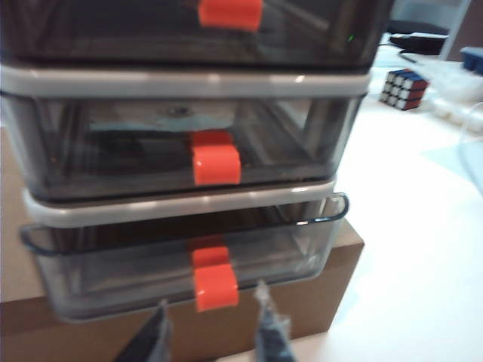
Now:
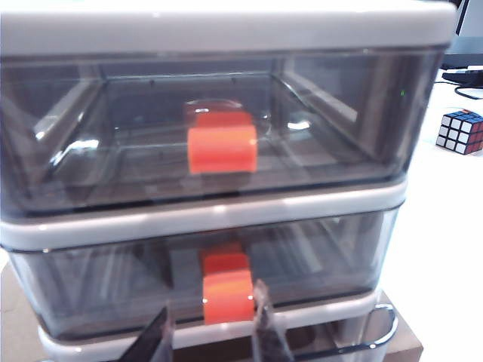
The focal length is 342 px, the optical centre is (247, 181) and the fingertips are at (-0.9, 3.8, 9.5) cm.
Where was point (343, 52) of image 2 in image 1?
out of view
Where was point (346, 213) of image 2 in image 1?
[320, 95]
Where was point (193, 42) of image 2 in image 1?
out of view
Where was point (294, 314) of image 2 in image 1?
[264, 193]
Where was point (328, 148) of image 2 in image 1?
[303, 46]
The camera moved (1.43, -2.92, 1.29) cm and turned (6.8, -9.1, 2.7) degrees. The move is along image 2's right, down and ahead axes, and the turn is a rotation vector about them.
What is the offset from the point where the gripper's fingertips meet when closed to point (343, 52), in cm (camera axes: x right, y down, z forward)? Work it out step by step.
Same point in image 1: out of view, so can't triangulate
Depth by eye ≈ 9.9 cm
Right of the camera = (x - centre x) × depth / focal length = (343 - 247) × 9.9 / 342 = 2.8 cm
Down from the camera = (y - centre y) × depth / focal length = (52 - 181) × 9.9 / 342 = -3.7 cm
Offset = (right, down, depth) - fingertips = (2.8, -3.7, 9.9) - (-0.9, 3.8, 9.5) = (3.7, -7.5, 0.4) cm
If I closed now, would that point be between the fingertips? no
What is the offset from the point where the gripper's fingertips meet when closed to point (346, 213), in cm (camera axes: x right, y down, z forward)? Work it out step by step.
Same point in image 1: (320, 95)
Lens distortion: small
Corrected for the turn = (320, 95) rotated by (-6.8, 9.1, -2.7) degrees = (373, 129)
Parallax in y = 129 - 213 = -84 px
Pixels from centre = 129 - 181 = -52 px
Depth = (focal length × move down - pixels from centre × move ahead) / parallax = (342 × (-2.92) - (-52) × 1.29) / (-84) = (-998.64 - (-67.08)) / (-84) = -931.56 / (-84) = 11.1 cm
Right of the camera = (x - centre x) × depth / focal length = (346 - 247) × 11.1 / 342 = 3.2 cm
Down from the camera = (y - centre y) × depth / focal length = (213 - 181) × 11.1 / 342 = 1.0 cm
Offset = (right, down, depth) - fingertips = (3.2, 1.0, 11.1) - (-0.9, 3.8, 9.5) = (4.1, -2.8, 1.6) cm
If I closed now, would that point be between the fingertips? no
